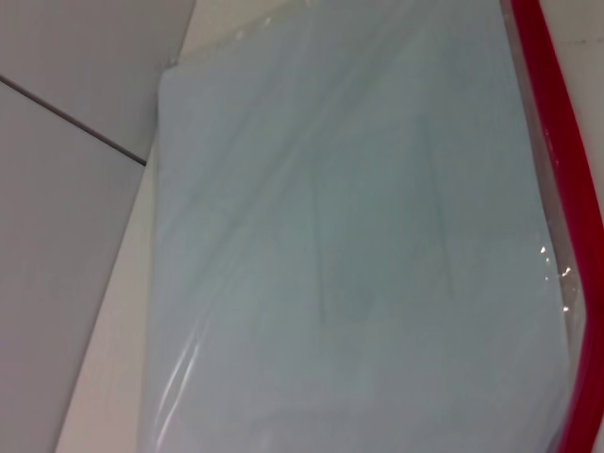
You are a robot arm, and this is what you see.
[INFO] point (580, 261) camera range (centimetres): 22.1
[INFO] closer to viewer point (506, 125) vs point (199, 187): point (506, 125)
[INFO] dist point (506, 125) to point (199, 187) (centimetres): 18.6
